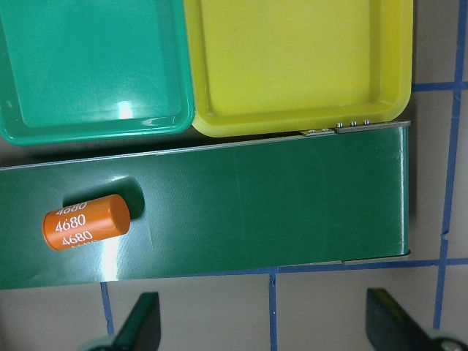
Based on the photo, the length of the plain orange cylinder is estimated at 0.094 m.
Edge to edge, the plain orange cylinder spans 0.045 m.
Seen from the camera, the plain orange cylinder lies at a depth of 0.366 m.
